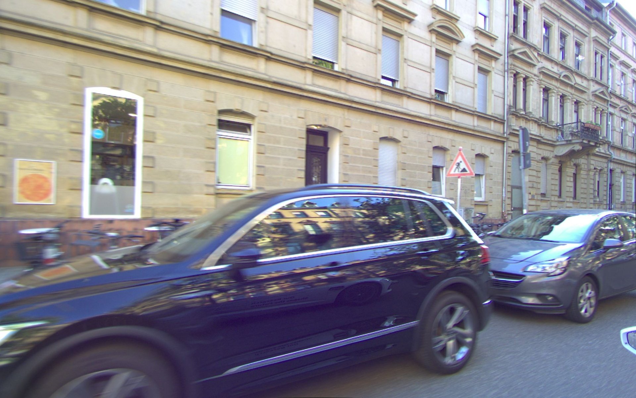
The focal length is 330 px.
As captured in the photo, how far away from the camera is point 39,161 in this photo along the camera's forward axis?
675cm

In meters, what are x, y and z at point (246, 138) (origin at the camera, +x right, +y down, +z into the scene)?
(-2.12, -1.73, 9.39)

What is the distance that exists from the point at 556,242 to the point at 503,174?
1258 centimetres

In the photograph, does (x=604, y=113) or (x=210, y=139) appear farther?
(x=604, y=113)

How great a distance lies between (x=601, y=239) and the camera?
470 cm

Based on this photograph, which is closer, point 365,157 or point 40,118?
point 40,118

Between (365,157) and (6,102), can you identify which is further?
(365,157)

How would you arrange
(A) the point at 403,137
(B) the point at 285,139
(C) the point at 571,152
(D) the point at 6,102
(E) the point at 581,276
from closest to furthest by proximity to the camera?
1. (E) the point at 581,276
2. (D) the point at 6,102
3. (B) the point at 285,139
4. (A) the point at 403,137
5. (C) the point at 571,152

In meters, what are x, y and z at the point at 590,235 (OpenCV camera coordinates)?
(4.36, 0.54, 5.28)

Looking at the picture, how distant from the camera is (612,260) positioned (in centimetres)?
478

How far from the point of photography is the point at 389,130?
1192 cm

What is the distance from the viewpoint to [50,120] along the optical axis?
6851 mm

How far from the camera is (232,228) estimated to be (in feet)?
7.25

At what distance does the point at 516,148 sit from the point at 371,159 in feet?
15.6

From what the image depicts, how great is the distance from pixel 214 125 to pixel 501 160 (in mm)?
13562

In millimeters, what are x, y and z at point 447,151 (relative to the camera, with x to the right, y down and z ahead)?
(5391, -2048, 13813)

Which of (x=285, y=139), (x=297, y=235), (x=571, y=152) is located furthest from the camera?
(x=571, y=152)

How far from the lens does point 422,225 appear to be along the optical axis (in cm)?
309

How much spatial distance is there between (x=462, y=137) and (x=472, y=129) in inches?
23.8

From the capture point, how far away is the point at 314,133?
38.1 ft

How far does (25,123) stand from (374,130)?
9396 mm

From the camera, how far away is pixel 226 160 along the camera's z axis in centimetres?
913

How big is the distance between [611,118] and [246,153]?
27.3m
